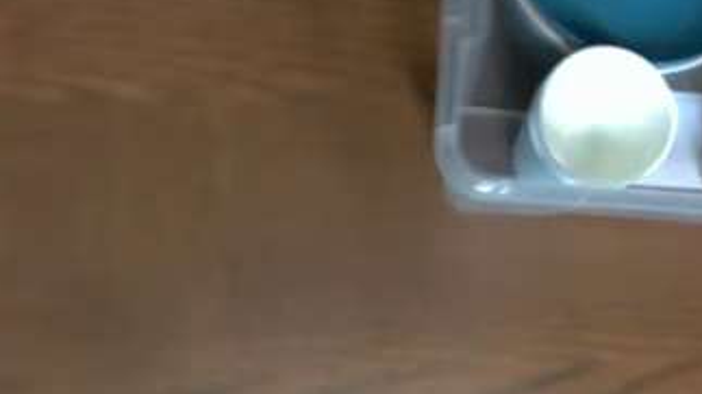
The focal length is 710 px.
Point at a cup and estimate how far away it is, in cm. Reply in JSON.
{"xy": [596, 138], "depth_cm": 38.6}
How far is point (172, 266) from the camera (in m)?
0.46
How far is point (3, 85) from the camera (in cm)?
45.3
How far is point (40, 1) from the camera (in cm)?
46.1
